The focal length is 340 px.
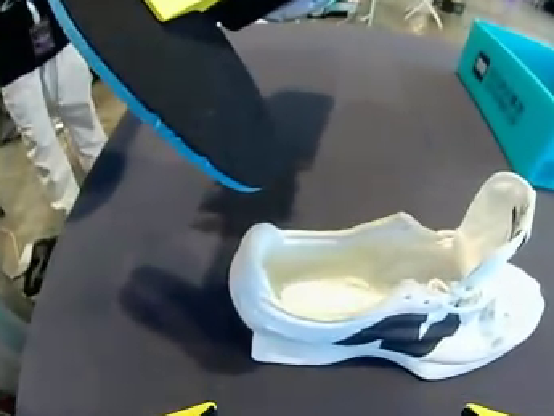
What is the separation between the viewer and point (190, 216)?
389 millimetres

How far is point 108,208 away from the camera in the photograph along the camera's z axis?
411 mm

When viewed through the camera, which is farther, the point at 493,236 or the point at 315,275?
the point at 315,275

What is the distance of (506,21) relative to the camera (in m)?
3.521

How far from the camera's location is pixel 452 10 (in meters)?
3.505

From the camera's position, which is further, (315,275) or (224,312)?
(224,312)

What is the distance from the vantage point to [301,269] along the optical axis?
26.9 centimetres

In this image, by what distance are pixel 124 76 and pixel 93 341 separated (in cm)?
29.5

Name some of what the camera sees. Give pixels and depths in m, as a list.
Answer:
- insole [151,44]: 0.116 m

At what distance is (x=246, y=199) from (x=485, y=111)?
0.453 meters

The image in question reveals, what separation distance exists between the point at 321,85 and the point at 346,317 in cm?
46.8

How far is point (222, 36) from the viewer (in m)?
0.165

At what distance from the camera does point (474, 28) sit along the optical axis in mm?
539

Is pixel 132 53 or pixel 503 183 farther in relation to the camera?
pixel 503 183

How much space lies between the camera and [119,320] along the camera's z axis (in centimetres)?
30.8

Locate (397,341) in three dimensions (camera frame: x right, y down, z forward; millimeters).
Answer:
(89, 99, 227)

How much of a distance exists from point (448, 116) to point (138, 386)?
586 millimetres

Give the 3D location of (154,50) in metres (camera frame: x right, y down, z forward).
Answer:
(-0.049, -0.063, 0.116)
